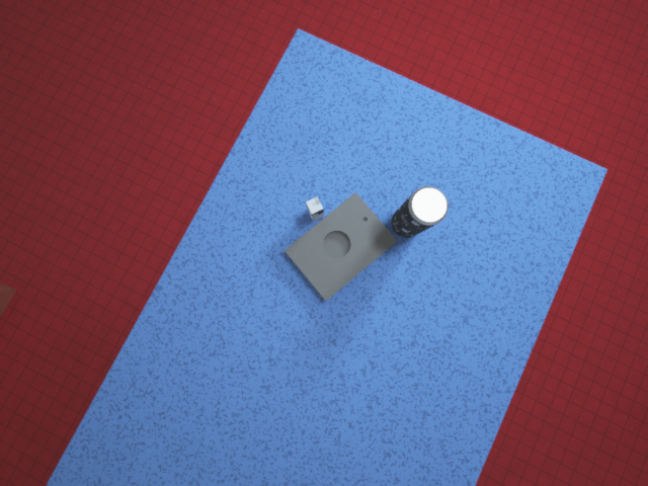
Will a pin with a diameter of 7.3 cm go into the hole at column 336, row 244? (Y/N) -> N.
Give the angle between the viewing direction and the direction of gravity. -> Around 7 degrees.
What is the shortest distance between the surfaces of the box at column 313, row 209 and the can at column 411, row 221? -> Around 11.4 cm.
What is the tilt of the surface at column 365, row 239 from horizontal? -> Around 0 degrees.
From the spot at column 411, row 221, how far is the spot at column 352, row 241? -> Around 12.2 cm.
